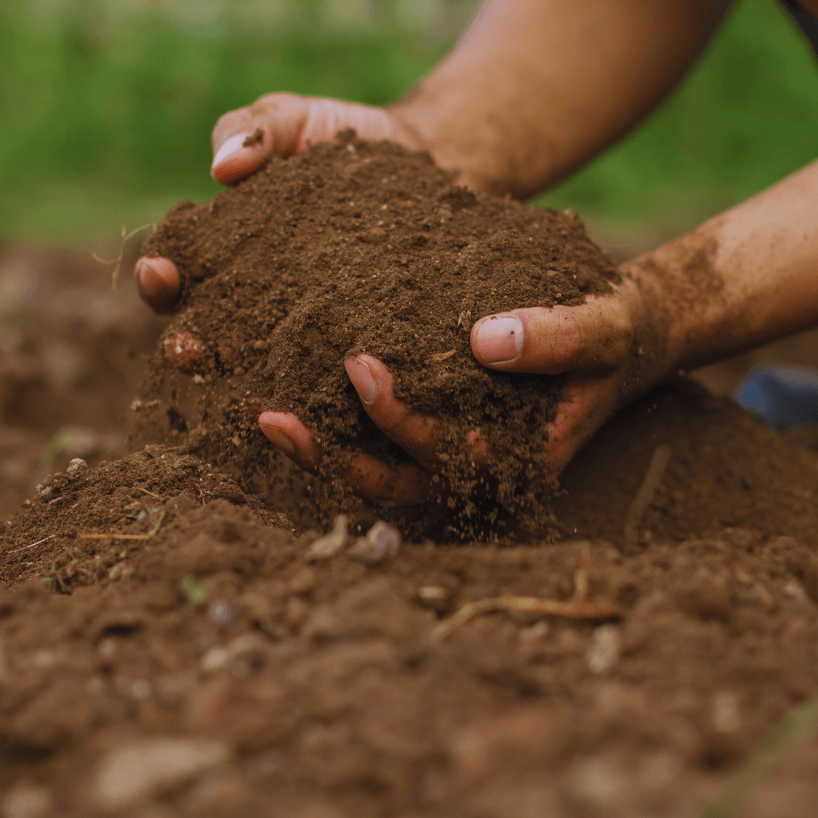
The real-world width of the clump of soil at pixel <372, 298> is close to 8.0 inches.
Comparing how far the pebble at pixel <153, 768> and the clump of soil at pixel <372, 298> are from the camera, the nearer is the pebble.
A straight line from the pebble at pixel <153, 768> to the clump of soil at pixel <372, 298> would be 8.8 inches long.
